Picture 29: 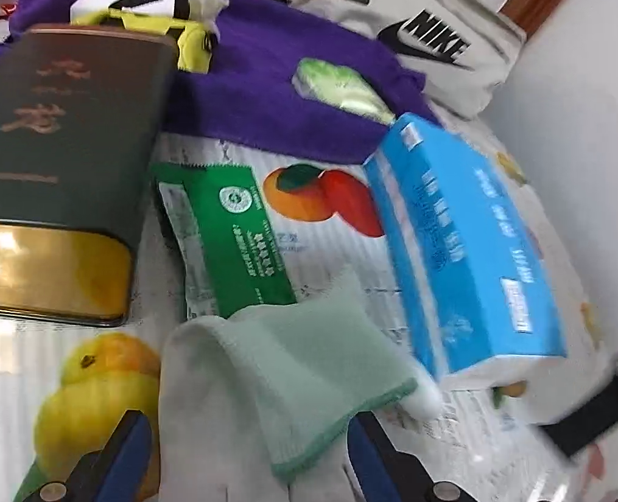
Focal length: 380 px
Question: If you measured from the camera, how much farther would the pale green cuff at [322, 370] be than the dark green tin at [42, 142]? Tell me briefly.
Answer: 50 mm.

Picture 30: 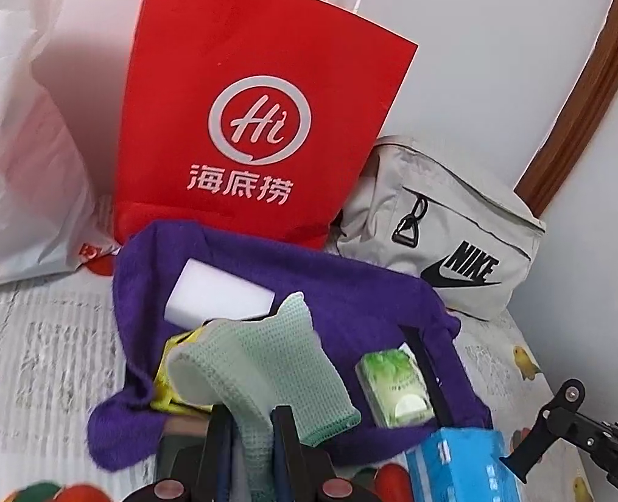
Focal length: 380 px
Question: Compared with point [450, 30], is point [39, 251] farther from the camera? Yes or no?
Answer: No.

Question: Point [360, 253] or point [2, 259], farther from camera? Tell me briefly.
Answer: It's point [360, 253].

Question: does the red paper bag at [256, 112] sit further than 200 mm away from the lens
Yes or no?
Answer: Yes.

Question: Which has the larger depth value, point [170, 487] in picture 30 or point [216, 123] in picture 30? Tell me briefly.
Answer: Point [216, 123] in picture 30 is further.

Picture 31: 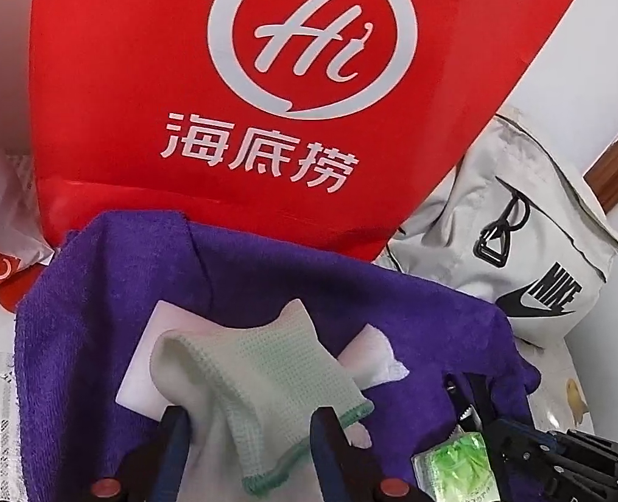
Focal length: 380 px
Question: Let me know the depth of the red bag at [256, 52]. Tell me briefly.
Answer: Maybe 136 mm.

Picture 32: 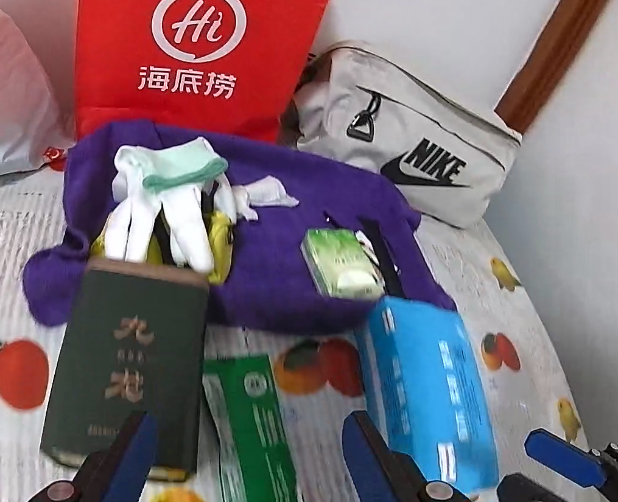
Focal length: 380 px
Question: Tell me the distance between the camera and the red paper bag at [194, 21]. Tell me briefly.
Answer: I'd say 288 mm.

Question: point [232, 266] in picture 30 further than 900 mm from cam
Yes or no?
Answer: No.

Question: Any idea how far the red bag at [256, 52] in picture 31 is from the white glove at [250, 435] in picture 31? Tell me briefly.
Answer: Straight line: 144 mm.

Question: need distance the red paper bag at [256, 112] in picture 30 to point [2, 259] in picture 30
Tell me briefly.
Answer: My estimate is 237 mm.

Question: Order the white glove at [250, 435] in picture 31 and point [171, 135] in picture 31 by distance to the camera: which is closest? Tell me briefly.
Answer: Looks like the white glove at [250, 435] in picture 31.

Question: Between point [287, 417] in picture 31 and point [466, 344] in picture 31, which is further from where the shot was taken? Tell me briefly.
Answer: Point [466, 344] in picture 31, I'd say.

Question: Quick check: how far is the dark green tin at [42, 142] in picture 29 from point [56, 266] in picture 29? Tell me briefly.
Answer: Looks like 37 mm.

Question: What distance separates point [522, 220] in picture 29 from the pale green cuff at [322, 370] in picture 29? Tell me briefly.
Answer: Straight line: 175 mm.

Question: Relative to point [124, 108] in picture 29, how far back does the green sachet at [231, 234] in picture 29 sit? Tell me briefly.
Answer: 65 mm.

